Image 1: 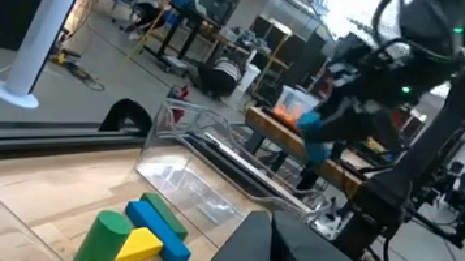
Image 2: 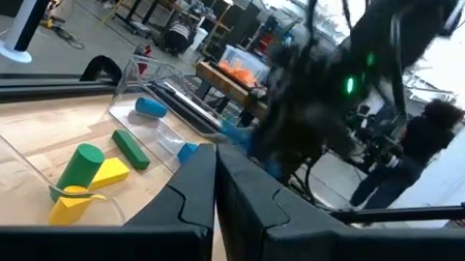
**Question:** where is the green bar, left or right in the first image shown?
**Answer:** left

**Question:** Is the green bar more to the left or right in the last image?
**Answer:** left

